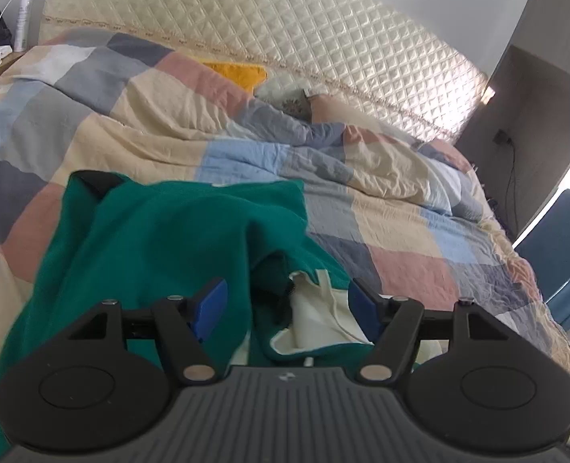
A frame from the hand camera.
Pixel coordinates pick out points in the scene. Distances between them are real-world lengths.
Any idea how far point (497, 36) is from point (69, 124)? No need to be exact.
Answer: Around 171 cm.
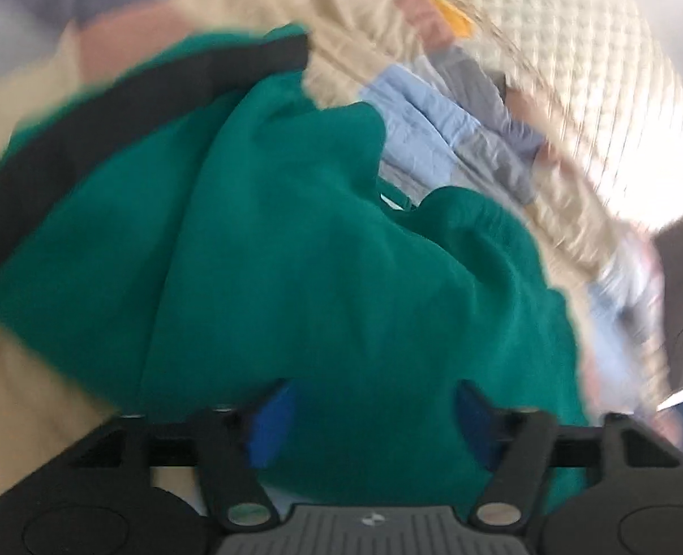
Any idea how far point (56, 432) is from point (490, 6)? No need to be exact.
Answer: Around 106 cm.
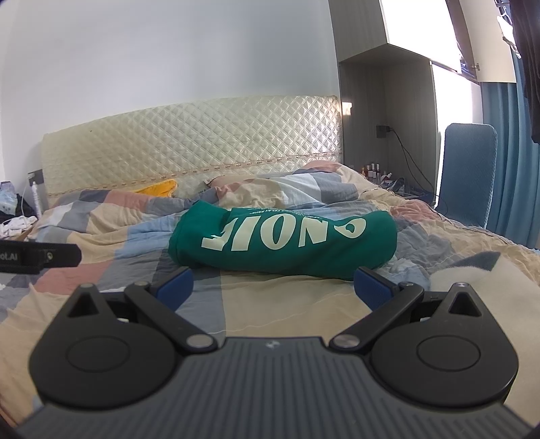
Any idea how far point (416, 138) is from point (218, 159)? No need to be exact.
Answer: Around 118 cm.
